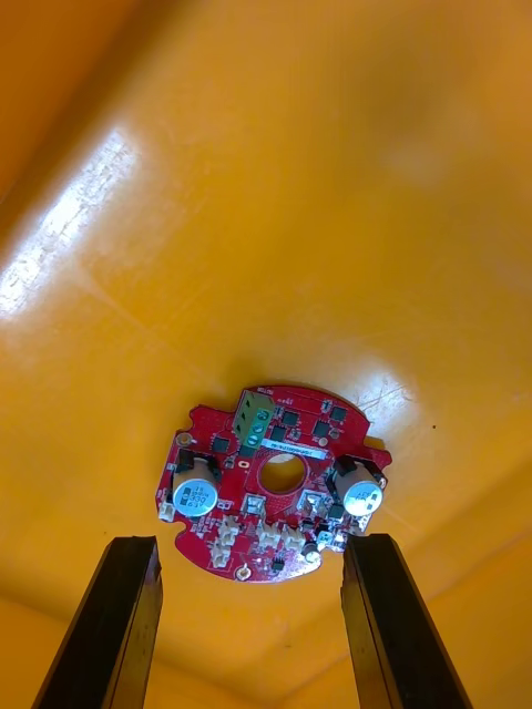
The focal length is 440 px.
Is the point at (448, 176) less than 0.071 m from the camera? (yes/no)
No.
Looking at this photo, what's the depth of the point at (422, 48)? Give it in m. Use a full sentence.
The point at (422, 48) has a depth from the camera of 0.122 m.
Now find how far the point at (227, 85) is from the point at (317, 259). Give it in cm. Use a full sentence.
The direct distance between the point at (317, 259) and the point at (227, 85) works out to 5.8 cm.
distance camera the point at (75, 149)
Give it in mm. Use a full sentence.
Relative to the camera, the point at (75, 149) sits at a depth of 124 mm.
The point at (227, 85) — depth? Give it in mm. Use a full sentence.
In camera coordinates, the point at (227, 85) has a depth of 122 mm.
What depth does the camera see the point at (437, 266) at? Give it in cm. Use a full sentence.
The camera is separated from the point at (437, 266) by 15.0 cm.
